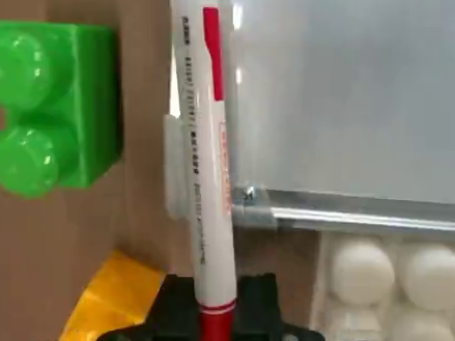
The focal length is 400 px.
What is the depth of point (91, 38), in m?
0.154
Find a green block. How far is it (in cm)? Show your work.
Position in the image: (48, 72)
Edges: (42, 23), (52, 188)
Span in the image = sqrt((52 - 42)**2 + (188 - 23)**2) = 165 px
Real span ~ 5.8 cm
Depth = focal length * real span / span in the image = 400 * 5.8 / 165 = 14.1 cm
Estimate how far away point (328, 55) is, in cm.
15.0
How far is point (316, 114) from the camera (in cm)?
15.6
